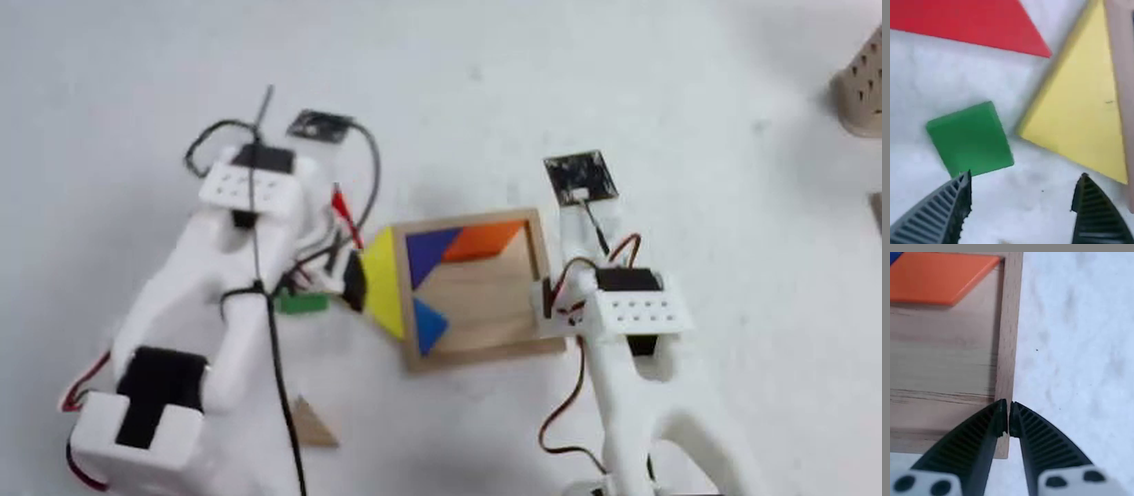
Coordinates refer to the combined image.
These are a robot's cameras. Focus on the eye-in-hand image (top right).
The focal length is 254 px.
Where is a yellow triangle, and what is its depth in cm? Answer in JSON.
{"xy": [1079, 118], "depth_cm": 12.0}
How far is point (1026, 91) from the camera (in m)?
0.12
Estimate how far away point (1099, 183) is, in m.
0.15
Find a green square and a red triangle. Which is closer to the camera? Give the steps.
Green square: pixel (970, 140), depth ≈ 12.7 cm
Red triangle: pixel (936, 20), depth ≈ 10.1 cm
Comparison: 10.1 < 12.7
Answer: red triangle
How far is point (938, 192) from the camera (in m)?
0.10
